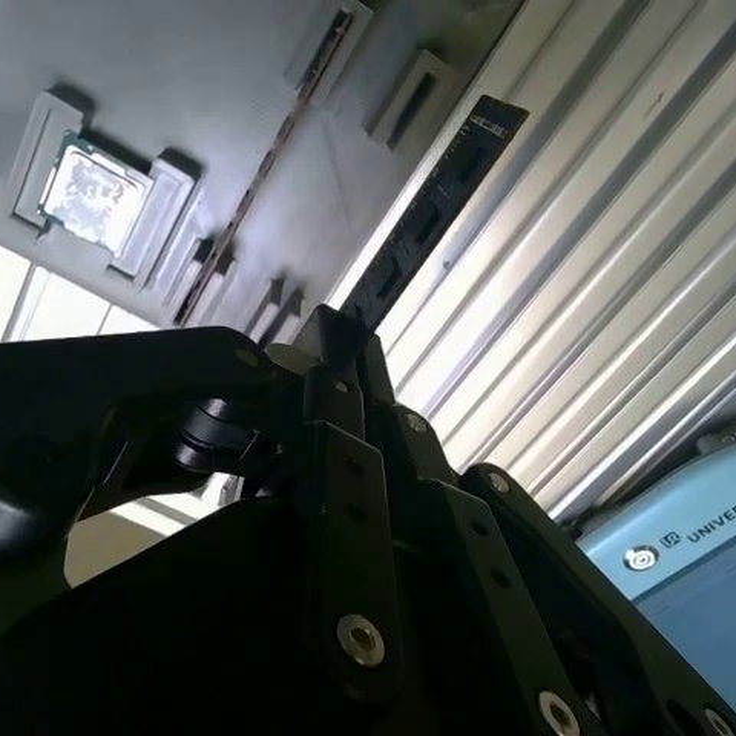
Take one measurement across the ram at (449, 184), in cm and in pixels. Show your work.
Actual size ~ 5.9 cm
Opposite edges: (357, 316), (506, 103)
Size in pixels = sqrt((506 - 357)**2 + (316 - 103)**2) = 260 px
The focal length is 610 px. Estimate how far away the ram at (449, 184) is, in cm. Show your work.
Depth = focal length * actual size / size in pixels = 610 * 5.9 / 260 = 13.8 cm
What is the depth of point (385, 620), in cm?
6.6
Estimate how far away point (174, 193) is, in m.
0.243
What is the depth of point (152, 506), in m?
0.347
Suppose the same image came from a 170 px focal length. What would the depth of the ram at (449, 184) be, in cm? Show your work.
Depth = focal length * actual size / size in pixels = 170 * 5.9 / 260 = 3.9 cm
